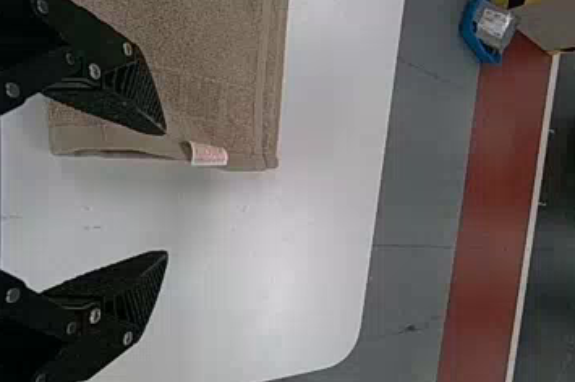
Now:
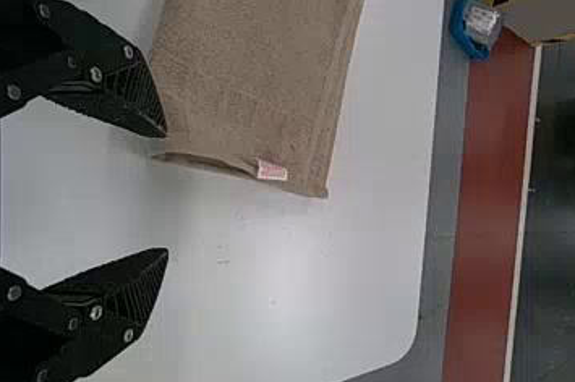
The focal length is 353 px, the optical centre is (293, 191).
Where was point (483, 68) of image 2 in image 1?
[494, 73]
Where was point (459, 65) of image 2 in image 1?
[469, 67]
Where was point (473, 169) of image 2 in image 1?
[479, 177]
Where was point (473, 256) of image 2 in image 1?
[475, 268]
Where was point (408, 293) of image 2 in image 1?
[350, 289]
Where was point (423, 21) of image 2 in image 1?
out of view
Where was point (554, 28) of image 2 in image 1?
[573, 35]
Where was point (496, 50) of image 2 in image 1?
[508, 55]
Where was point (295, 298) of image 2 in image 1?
[192, 280]
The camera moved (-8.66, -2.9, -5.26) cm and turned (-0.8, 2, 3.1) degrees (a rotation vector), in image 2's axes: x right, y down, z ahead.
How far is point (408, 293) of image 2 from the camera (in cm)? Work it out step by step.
Same point in image 1: (350, 289)
Lens distortion: small
With the camera's turn undone = (350, 289) rotated by (0.8, -2, -3.1) degrees = (342, 280)
Parallax in x = 342 - 408 = -66 px
Pixels from centre = 342 - 293 = 49 px
Depth = (focal length * move right - pixels from centre * move ahead) / parallax = (353 * (-8.66) - 49 * (-5.26)) / (-66) = (-3056.98 - (-257.74)) / (-66) = -2799.24 / (-66) = 42.4 cm
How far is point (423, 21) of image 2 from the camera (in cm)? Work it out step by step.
Same point in image 1: out of view, so can't triangulate
Depth: about 40.9 cm
